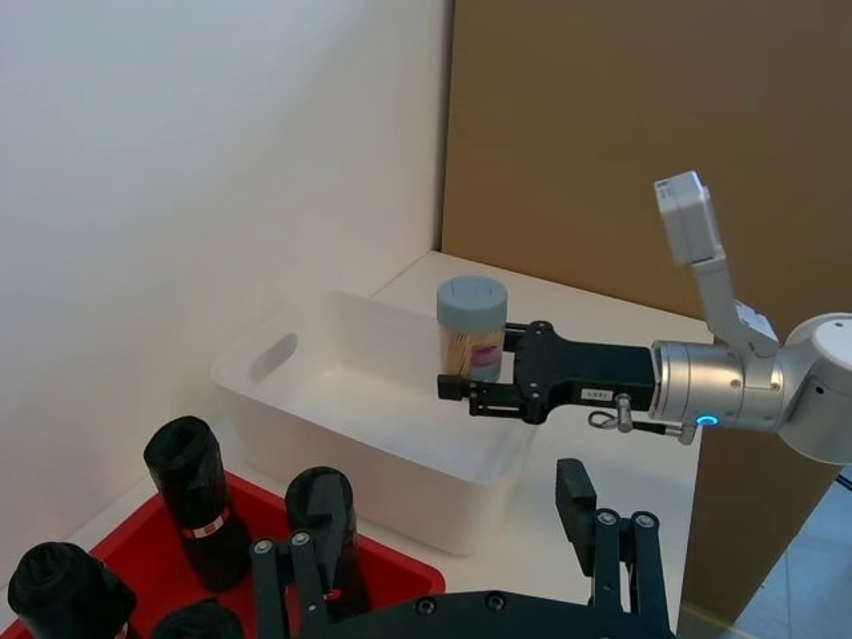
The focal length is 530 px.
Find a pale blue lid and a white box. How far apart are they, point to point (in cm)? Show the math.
Pale blue lid: pixel (471, 300), depth: about 35.5 cm
White box: pixel (329, 386), depth: about 64.2 cm
Difference across the image: about 18.0 cm
Depth difference = 64.2 - 35.5 = 28.7 cm
Straight-line distance = sqrt(difference across the image^2 + depth difference^2) = sqrt(18.0^2 + 28.7^2) = 33.9 cm
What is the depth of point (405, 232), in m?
0.884
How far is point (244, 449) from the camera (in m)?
0.521
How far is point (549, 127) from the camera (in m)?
0.794
